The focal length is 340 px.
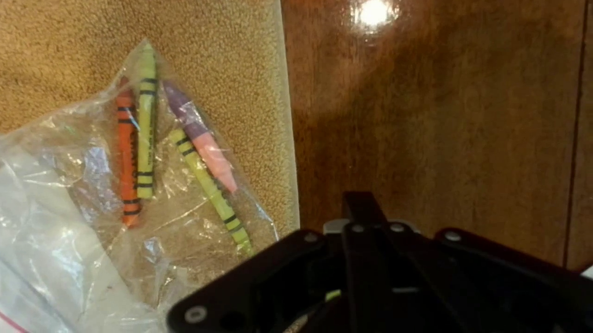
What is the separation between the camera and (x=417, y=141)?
0.20 m

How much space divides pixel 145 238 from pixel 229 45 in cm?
11.6

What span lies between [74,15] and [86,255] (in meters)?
0.13

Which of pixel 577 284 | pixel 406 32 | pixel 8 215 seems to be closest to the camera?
pixel 577 284

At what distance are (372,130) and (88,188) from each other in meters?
0.16

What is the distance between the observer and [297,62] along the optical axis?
196 mm

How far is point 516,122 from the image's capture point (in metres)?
0.20

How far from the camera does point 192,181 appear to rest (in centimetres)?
18.9

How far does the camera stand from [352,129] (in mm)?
201

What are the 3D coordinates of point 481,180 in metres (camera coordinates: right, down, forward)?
(0.112, 0.007, 0.208)

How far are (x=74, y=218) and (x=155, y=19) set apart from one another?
11.3 cm

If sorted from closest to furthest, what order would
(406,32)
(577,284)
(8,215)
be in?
(577,284) → (8,215) → (406,32)

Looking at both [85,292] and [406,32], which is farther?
[406,32]

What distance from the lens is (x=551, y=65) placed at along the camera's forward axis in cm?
20.2

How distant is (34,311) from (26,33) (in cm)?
14.8

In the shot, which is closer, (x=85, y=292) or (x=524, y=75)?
(x=85, y=292)

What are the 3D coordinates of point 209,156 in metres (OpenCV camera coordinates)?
(-0.048, -0.007, 0.182)

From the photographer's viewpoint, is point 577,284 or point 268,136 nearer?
point 577,284

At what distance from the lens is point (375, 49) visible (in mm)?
197

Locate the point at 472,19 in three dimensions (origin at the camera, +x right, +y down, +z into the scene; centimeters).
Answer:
(10.1, -8.7, 19.7)

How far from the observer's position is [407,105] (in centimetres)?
20.1

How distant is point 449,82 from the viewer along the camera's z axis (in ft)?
0.66
